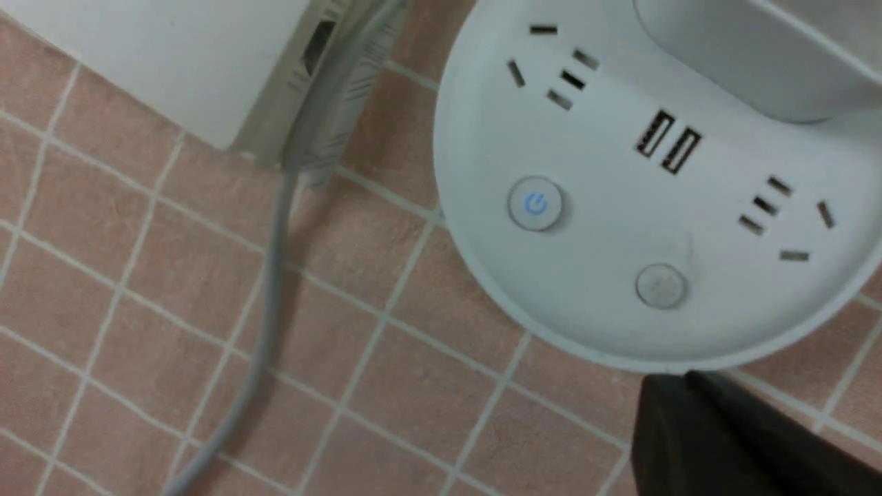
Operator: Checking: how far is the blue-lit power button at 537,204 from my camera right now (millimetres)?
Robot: The blue-lit power button at 537,204 sits about 179 mm away.
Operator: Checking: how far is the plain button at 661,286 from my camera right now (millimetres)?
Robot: The plain button at 661,286 sits about 178 mm away.
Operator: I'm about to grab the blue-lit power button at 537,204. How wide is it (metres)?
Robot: Maybe 0.015 m.
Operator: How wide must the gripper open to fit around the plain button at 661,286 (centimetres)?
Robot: It measures about 1.4 cm.
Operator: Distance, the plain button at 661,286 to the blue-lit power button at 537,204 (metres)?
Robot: Roughly 0.042 m.
